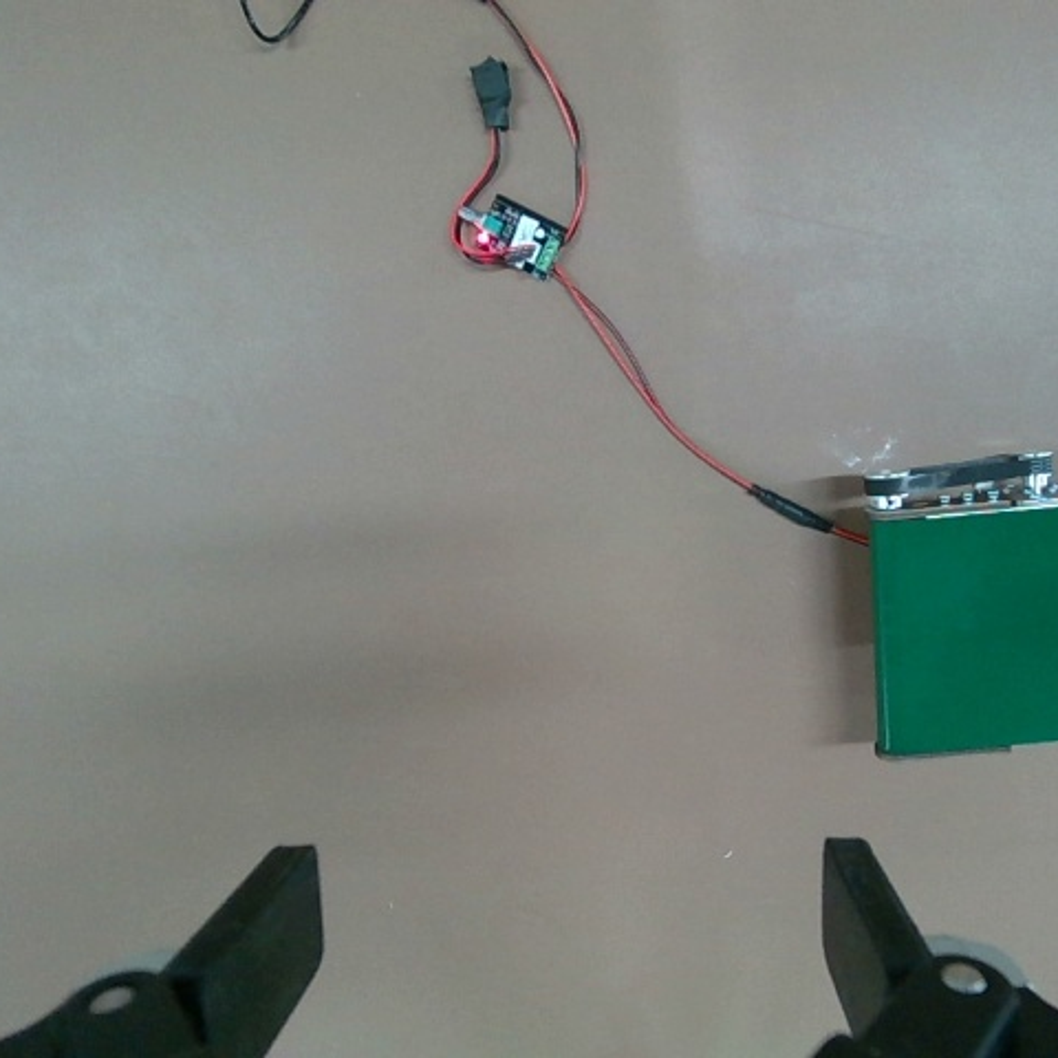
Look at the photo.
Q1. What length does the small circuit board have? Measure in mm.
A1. 50

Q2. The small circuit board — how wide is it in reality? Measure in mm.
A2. 34

